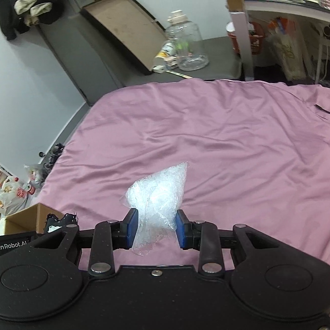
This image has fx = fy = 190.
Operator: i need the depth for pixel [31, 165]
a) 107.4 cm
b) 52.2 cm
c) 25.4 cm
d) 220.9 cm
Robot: a
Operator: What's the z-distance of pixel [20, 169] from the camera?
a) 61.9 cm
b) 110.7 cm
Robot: b
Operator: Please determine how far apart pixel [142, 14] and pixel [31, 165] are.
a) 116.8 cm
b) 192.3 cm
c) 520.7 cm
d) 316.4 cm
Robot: a
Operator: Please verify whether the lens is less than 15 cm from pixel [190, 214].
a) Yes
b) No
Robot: b
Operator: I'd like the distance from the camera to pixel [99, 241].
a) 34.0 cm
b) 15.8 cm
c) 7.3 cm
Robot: c
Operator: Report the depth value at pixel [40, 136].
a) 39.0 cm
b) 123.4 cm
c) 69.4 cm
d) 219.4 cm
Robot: b
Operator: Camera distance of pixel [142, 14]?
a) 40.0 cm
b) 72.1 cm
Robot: b
